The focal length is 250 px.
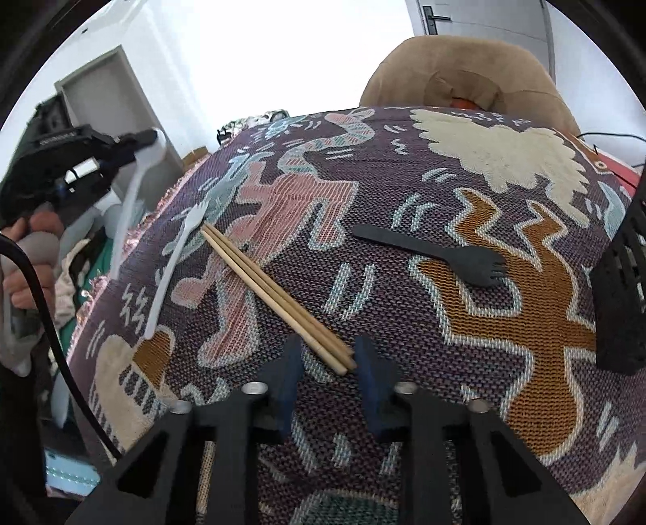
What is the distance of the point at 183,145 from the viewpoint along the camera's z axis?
77.68 inches

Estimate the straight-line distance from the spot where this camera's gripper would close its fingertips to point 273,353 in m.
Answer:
0.031

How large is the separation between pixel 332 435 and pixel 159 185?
2623mm

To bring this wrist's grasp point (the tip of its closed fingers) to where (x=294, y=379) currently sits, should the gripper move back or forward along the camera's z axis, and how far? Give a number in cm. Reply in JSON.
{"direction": "back", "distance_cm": 4.3}

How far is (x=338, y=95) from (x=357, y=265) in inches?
65.31

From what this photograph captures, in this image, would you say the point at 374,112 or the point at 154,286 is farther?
the point at 374,112

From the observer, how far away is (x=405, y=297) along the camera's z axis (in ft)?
0.431

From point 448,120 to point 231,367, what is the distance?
1.234 feet

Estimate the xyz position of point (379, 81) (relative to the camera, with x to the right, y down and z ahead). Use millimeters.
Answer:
(129, -485, 463)

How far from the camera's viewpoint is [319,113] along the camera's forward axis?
0.399 m

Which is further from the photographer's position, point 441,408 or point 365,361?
point 365,361

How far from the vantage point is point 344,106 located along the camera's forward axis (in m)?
1.364

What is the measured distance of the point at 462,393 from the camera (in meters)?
0.092

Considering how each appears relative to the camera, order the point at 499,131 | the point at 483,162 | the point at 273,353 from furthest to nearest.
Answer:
1. the point at 499,131
2. the point at 483,162
3. the point at 273,353

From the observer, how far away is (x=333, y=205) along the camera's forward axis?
0.195m

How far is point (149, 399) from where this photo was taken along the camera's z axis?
0.416ft

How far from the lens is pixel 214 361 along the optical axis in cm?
13.5

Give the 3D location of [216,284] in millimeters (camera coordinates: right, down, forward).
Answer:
(-83, 5, 173)

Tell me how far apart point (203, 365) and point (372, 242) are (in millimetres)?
134

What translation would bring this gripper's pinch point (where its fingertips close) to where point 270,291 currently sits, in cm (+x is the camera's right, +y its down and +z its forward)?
(-3.6, -2.8, 2.2)

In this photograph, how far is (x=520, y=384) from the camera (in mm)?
83

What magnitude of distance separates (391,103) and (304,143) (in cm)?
35.0

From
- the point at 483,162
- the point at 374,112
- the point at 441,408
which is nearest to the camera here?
the point at 441,408

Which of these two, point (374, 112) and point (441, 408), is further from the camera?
point (374, 112)

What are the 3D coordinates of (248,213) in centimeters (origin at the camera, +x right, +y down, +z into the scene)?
(-7.6, -6.2, 22.5)

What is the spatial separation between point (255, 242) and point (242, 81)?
6.371 ft

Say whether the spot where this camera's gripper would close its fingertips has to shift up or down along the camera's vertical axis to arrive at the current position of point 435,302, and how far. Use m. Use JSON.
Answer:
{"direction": "up", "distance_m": 0.024}
